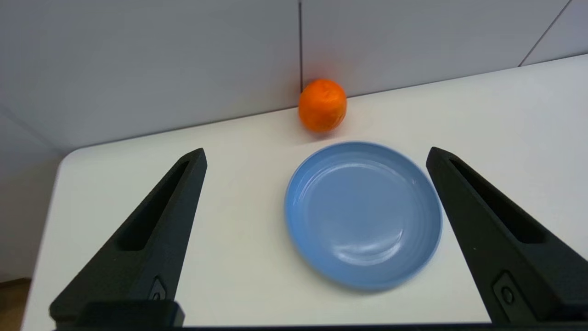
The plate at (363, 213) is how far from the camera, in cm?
Somewhere near 40.0 cm.
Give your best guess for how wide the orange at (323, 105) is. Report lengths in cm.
The orange at (323, 105): about 7.1 cm.
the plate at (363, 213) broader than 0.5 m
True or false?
false
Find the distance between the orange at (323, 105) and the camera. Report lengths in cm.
42.2 cm.
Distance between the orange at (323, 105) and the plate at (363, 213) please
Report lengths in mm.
I'd say 161 mm.
